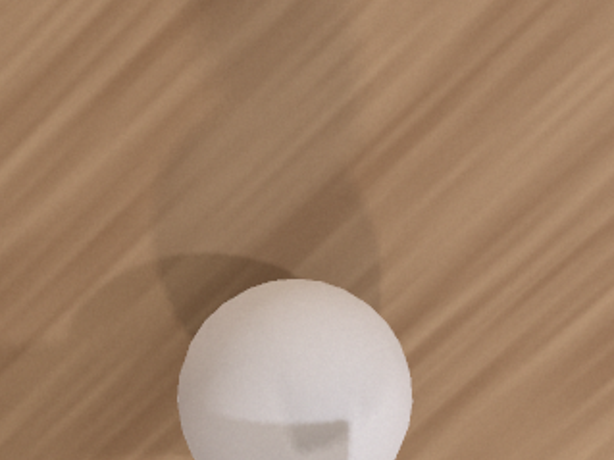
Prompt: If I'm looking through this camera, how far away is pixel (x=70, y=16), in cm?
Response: 17.8 centimetres

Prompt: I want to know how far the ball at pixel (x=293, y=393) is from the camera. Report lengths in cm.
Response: 15.4 centimetres

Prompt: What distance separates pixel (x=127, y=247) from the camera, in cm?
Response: 18.8 centimetres

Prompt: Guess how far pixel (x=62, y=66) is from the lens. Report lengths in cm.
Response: 18.0 centimetres

